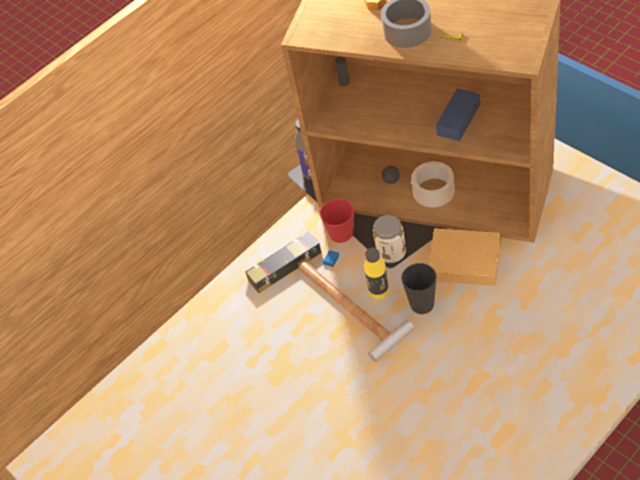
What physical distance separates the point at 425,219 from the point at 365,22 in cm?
51.3

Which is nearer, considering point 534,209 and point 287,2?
point 534,209

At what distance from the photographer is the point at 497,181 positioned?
8.047ft

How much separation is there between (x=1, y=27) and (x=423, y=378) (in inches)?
111.90

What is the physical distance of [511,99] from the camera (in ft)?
7.424

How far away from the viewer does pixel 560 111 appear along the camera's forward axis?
264.2 centimetres

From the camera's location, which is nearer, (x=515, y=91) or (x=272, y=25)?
(x=515, y=91)

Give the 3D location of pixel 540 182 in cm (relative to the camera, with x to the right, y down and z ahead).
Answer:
(46.7, -12.2, 226.7)

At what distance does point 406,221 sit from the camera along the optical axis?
2.435 metres

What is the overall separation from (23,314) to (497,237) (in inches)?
43.26

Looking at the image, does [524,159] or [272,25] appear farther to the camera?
[272,25]

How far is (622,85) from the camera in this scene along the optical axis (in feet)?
8.010

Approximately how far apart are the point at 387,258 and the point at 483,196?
27.5 centimetres

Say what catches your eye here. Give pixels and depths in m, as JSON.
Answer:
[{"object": "block", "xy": [458, 114], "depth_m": 2.214}, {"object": "ball", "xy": [390, 174], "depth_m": 2.461}]

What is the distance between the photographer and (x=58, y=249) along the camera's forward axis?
246.2 cm

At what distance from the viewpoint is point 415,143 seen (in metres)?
2.226

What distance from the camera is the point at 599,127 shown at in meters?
2.576

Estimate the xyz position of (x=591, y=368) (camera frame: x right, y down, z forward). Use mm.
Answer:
(543, 257, 2142)
